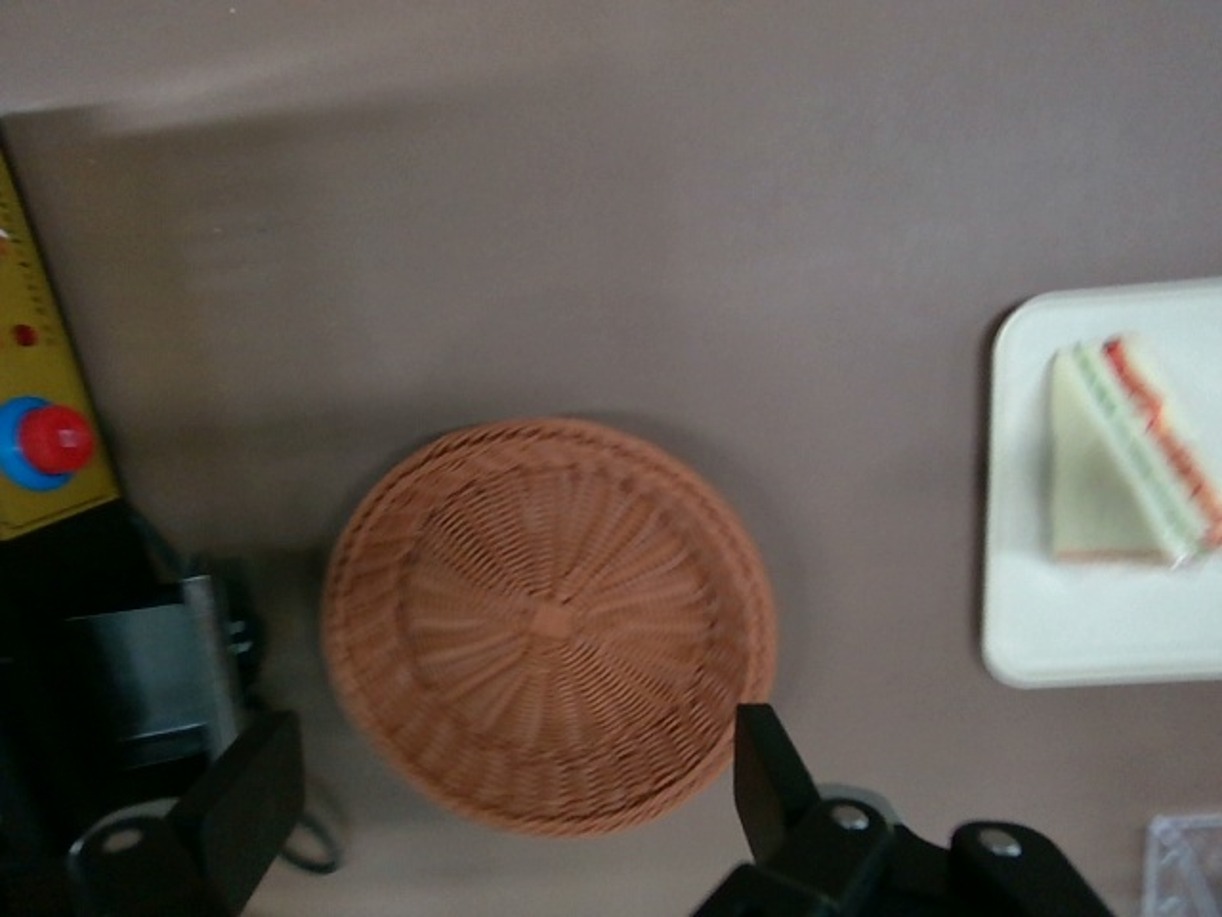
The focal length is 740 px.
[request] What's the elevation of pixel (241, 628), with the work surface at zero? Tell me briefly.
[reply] Pixel (241, 628) is 0.9 in above the work surface.
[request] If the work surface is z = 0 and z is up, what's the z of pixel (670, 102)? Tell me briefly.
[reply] Measured up from the work surface, pixel (670, 102) is at 0.0 in.
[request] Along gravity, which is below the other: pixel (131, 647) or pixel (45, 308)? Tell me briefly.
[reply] Of pixel (131, 647) and pixel (45, 308), pixel (45, 308) is lower.
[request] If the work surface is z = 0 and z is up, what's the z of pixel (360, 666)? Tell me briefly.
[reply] Measured up from the work surface, pixel (360, 666) is at 1.9 in.
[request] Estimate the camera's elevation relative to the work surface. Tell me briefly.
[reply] The lens's height over the work surface is 19.3 in.
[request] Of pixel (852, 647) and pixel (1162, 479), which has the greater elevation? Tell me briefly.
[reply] Of pixel (852, 647) and pixel (1162, 479), pixel (1162, 479) is higher.
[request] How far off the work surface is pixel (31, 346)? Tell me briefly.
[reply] Measured up from the work surface, pixel (31, 346) is at 1.8 in.
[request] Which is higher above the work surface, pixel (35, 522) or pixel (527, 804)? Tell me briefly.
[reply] The one that's higher is pixel (35, 522).
